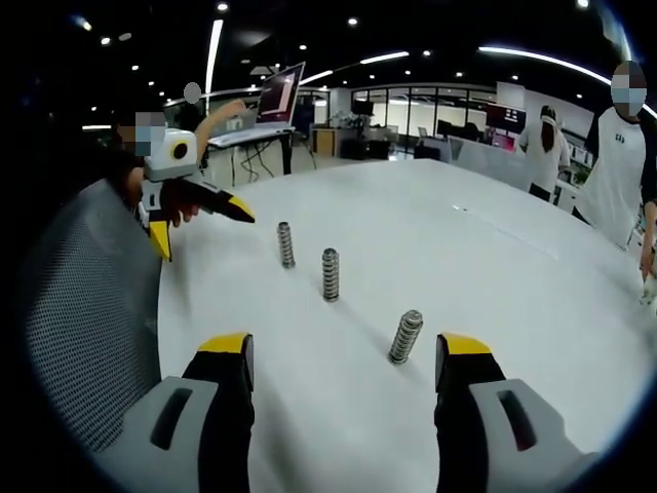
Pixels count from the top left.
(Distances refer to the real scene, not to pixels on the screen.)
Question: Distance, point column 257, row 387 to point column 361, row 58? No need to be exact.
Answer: 556 cm

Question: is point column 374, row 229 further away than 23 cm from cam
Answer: yes

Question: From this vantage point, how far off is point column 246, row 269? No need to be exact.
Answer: 26 cm

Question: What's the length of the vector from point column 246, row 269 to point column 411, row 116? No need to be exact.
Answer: 599 cm

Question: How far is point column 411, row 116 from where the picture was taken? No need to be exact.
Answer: 478 cm

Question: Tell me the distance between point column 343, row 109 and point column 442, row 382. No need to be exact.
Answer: 663 cm

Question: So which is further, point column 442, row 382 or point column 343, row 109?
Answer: point column 343, row 109

